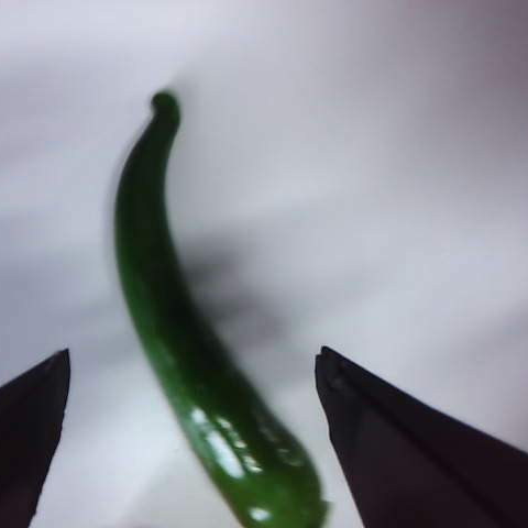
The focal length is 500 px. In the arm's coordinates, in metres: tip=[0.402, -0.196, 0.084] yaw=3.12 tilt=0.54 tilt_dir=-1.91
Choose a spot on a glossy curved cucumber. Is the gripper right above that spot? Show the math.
Glossy curved cucumber: pixel (186, 341)
Spot straight below the gripper: (177, 361)
Gap right in the image ≈ 0.004 m
Gap up in the image ≈ 0.006 m
Image right, in the arm's axes = (cos(yaw), sin(yaw)) = (cos(3.12), sin(3.12)) = (-1.000, 0.022)
Image up, in the arm's axes = (-sin(yaw), cos(yaw)) = (-0.022, -1.000)
Move = gap right × image right + gap up × image up = 0.004 × (-1.000, 0.022) + 0.006 × (-0.022, -1.000) = (-0.004, -0.006) m
Goal = tip + move = (0.402, -0.196) + (-0.004, -0.006) = (0.398, -0.202) m
Length of the move = √((-0.004)² + (-0.006)²) = 0.007 m
Lined up (within 0.02 m)? 0.007 < 0.02, so yes
